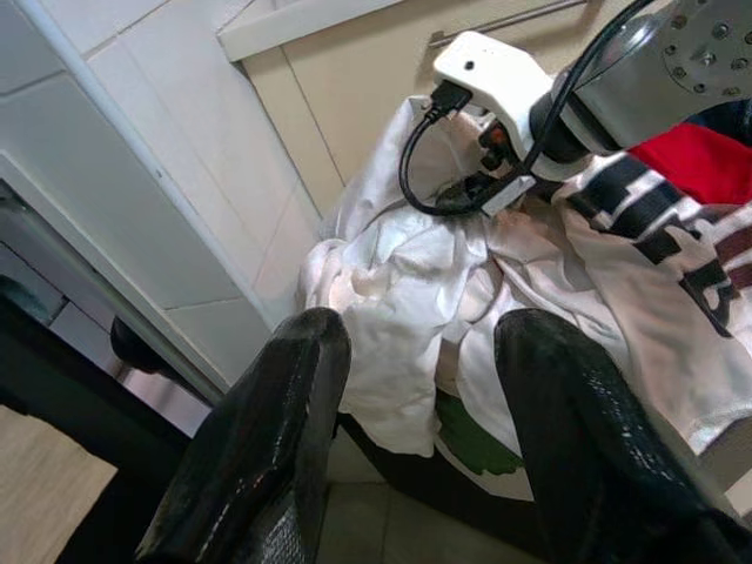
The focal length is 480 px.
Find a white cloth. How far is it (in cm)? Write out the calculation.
Location: (421, 287)
Endpoints: (301, 278), (679, 273)
Size in pixels = √((679 − 301)² + (278 − 273)²) = 378 px
Actual size ≈ 26.5 cm
Depth = focal length × actual size ÷ size in pixels = 480 × 26.5 ÷ 378 = 33.7 cm
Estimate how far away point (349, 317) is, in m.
0.351
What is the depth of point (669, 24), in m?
0.209
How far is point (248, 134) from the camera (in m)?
0.607
